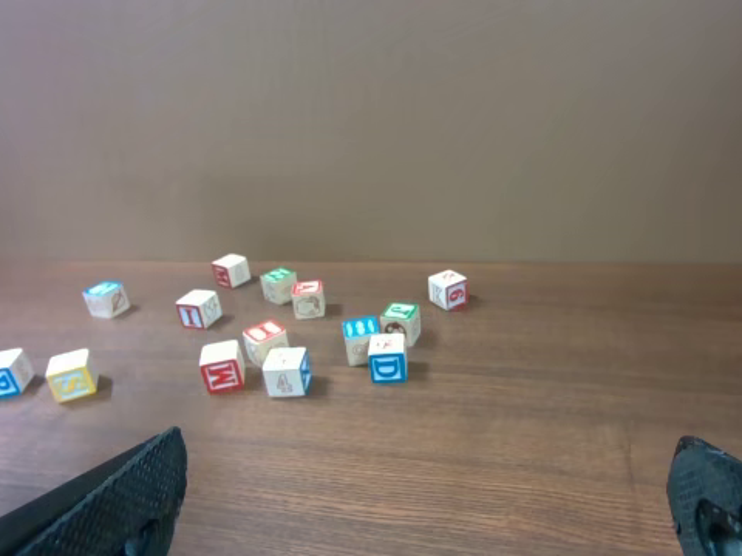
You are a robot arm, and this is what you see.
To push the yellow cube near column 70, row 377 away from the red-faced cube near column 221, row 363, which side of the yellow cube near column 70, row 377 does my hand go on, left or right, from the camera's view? right
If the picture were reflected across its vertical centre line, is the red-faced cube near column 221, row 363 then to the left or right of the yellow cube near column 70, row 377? left
